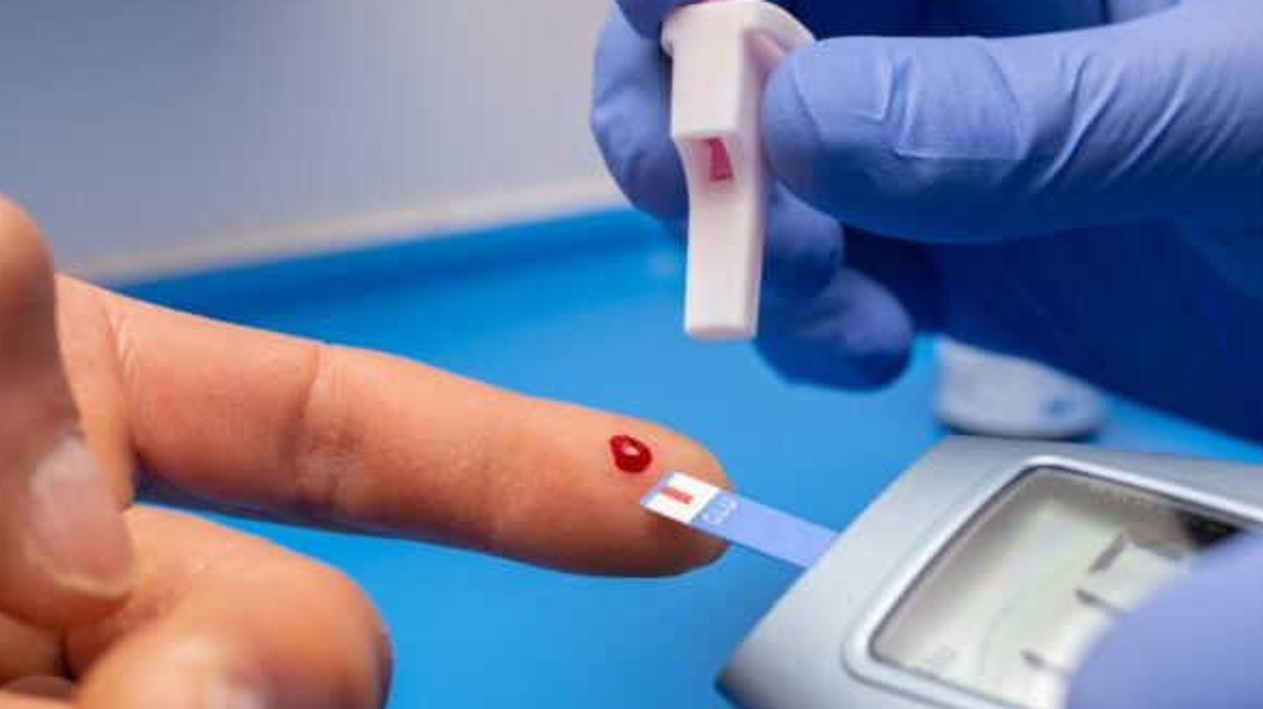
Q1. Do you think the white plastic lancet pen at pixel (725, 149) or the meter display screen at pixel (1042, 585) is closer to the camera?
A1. meter display screen

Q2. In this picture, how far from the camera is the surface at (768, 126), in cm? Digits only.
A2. 22.6

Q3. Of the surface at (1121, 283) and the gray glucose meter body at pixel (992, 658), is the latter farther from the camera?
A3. No.

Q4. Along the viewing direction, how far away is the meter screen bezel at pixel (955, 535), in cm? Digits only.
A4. 20.6

